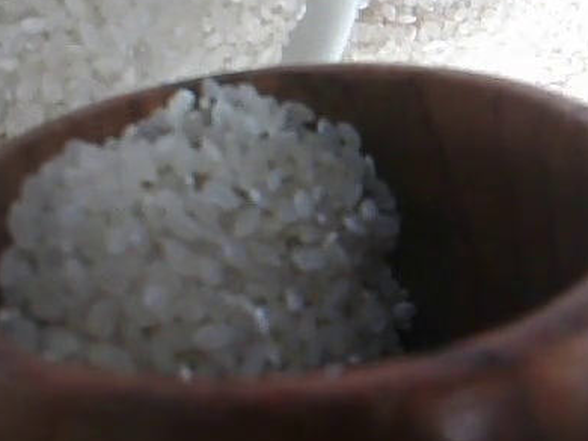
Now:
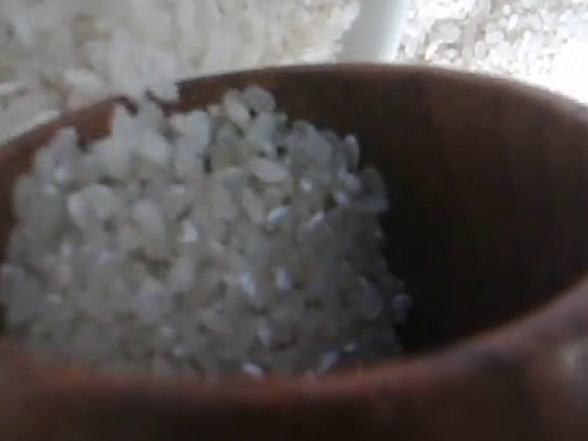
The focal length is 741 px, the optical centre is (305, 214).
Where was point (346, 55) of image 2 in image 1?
out of view
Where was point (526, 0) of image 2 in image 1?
out of view
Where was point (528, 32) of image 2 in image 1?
out of view
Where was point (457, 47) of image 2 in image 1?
out of view
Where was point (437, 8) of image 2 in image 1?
out of view
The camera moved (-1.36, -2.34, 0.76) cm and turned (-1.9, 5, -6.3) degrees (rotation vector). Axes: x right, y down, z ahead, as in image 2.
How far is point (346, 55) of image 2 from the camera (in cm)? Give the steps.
Match in image 1: out of view, so can't triangulate
Estimated depth ≈ 14.9 cm
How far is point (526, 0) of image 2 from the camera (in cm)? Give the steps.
Match in image 1: out of view, so can't triangulate
Estimated depth ≈ 19.4 cm
